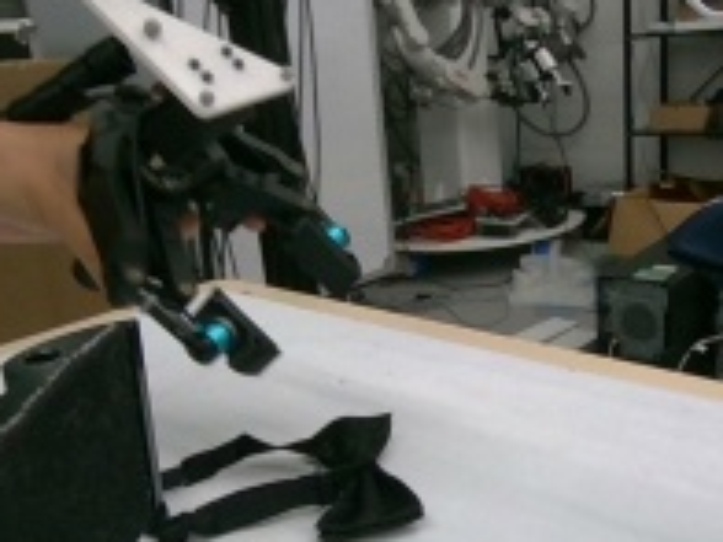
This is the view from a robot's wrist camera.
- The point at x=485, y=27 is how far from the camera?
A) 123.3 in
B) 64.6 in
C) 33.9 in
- A)
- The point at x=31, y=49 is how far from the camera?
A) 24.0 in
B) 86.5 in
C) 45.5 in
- B)
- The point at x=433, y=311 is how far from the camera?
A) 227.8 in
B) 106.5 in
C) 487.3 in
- B)
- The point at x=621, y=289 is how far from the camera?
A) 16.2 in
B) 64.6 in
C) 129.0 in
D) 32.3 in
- B)
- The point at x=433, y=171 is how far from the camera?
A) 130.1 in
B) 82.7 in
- A)
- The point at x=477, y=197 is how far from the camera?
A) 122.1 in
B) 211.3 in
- A)
